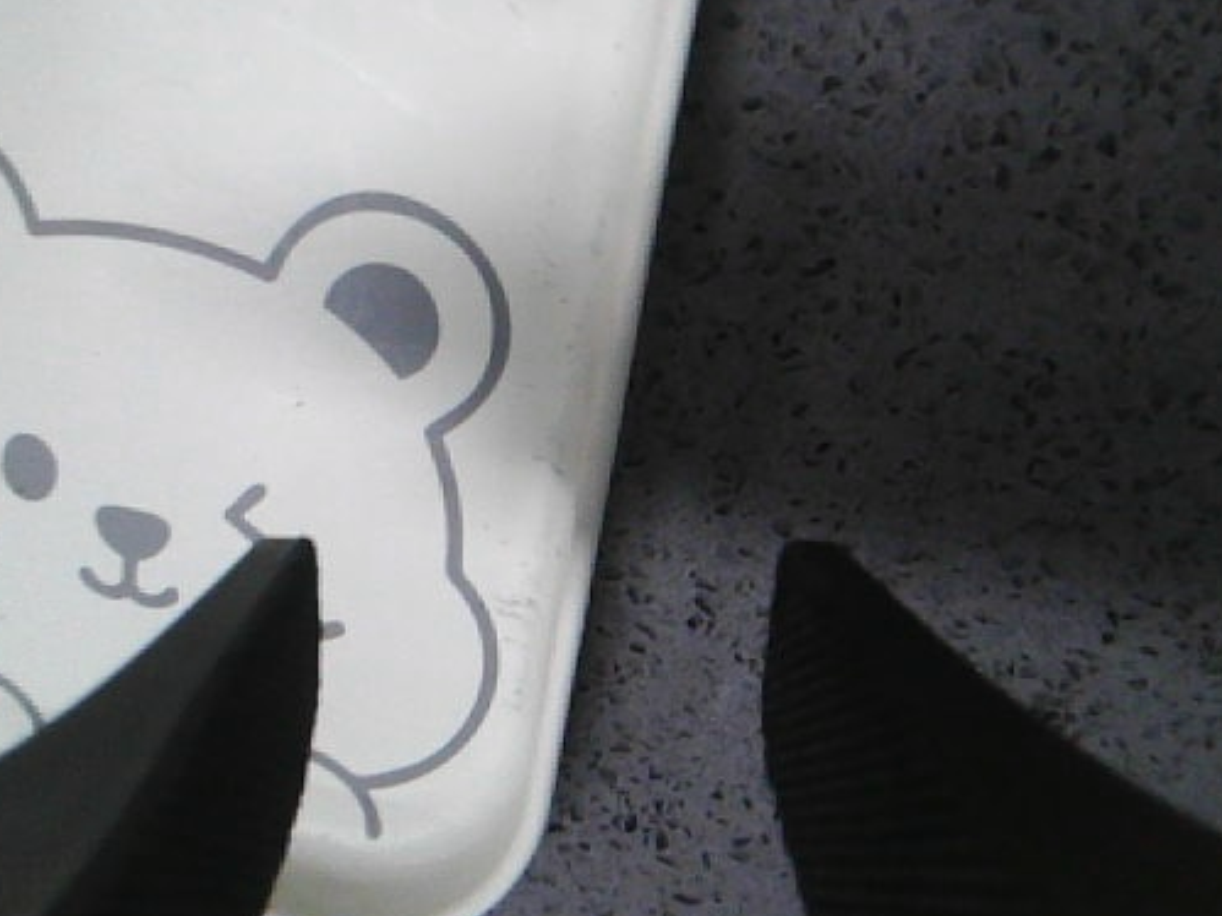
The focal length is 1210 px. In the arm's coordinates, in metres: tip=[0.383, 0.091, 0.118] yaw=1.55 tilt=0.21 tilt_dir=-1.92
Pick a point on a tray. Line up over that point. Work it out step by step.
Tray: pixel (221, 118)
Spot straight below the gripper: (621, 442)
Error right in the picture ≈ -0.058 m
Error up in the picture ≈ 0.041 m
Picture right, in the arm's axes = (cos(yaw), sin(yaw)) = (cos(1.55), sin(1.55)) = (0.021, 1.000)
Picture up, in the arm's axes = (-sin(yaw), cos(yaw)) = (-1.000, 0.021)
Move = error right · picture right + error up · picture up = -0.058 · (0.021, 1.000) + 0.041 · (-1.000, 0.021) = (-0.042, -0.057) m
Goal = tip + move = (0.383, 0.091) + (-0.042, -0.057) = (0.341, 0.034) m
Length of the move = √((-0.042)² + (-0.057)²) = 0.071 m
Lined up already (within 0.02 m)? 0.071 ≥ 0.02, so no
